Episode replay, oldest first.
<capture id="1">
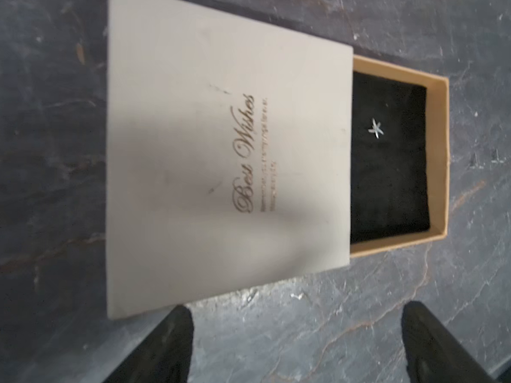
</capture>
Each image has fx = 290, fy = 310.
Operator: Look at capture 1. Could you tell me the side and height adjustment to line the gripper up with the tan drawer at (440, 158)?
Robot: 97 millimeters right and 1 millimeter up
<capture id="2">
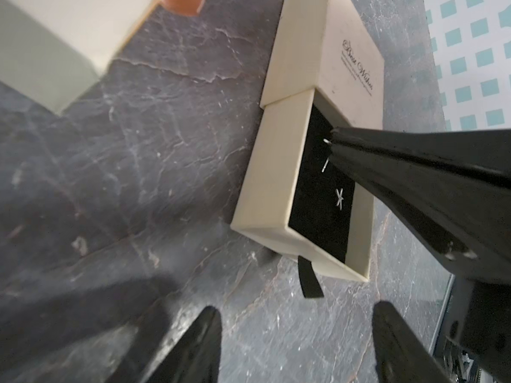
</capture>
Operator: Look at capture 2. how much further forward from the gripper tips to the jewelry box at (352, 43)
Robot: Roughly 117 millimeters
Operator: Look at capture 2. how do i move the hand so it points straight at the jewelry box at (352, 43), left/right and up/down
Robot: 34 millimeters right and 69 millimeters up
